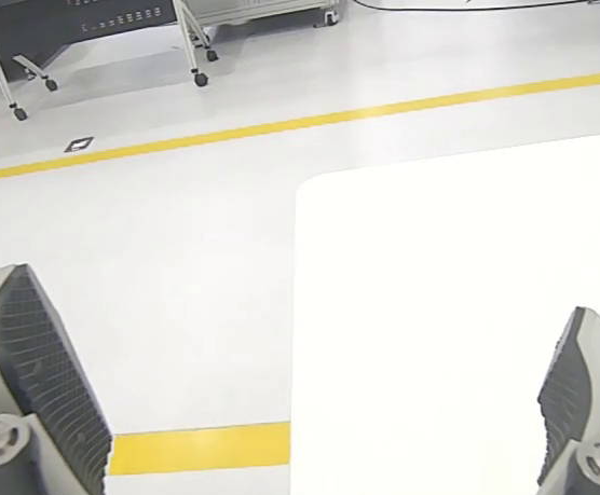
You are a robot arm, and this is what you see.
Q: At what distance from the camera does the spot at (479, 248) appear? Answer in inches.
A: around 15.8 in
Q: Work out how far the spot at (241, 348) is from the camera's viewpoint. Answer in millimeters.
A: around 1346 mm
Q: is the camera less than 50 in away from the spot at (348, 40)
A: no
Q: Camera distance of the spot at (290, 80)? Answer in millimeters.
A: around 2609 mm
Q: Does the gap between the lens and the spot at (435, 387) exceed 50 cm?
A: no
